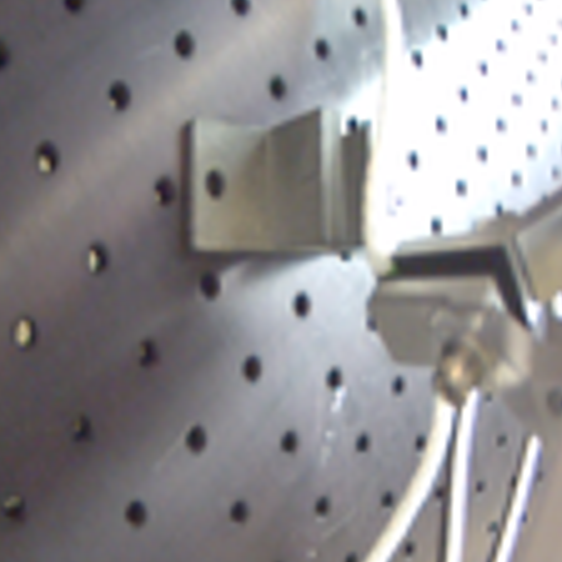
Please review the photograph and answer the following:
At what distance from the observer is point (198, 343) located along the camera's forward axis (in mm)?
155

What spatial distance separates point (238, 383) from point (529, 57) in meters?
0.228

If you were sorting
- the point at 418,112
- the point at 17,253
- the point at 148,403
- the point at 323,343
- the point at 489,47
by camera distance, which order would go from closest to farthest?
the point at 17,253 → the point at 148,403 → the point at 323,343 → the point at 418,112 → the point at 489,47

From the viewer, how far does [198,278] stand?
15.5cm

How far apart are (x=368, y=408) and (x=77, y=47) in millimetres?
138

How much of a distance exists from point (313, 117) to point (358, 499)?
109 millimetres

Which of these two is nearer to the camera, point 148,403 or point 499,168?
point 148,403

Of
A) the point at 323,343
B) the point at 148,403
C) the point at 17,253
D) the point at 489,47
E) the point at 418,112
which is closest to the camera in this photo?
the point at 17,253

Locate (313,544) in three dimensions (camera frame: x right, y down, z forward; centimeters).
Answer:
(1.2, 7.1, 18.1)

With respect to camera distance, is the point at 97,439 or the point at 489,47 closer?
the point at 97,439

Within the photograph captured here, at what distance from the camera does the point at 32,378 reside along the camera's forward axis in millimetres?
126

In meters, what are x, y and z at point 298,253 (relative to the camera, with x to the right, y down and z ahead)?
(0.006, -0.007, 0.176)

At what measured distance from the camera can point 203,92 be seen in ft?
0.511

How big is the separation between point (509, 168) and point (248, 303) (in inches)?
6.55

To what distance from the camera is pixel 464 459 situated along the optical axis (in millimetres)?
227

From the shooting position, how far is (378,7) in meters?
0.199

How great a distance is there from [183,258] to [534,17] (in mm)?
250

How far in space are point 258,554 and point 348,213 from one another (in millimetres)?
89

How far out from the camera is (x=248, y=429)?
0.542 ft

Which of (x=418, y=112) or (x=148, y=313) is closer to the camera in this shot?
(x=148, y=313)

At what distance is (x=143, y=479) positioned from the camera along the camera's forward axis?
0.473 ft

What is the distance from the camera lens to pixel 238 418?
6.41 inches

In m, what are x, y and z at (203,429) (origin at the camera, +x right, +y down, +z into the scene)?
(-0.023, 0.034, 0.156)
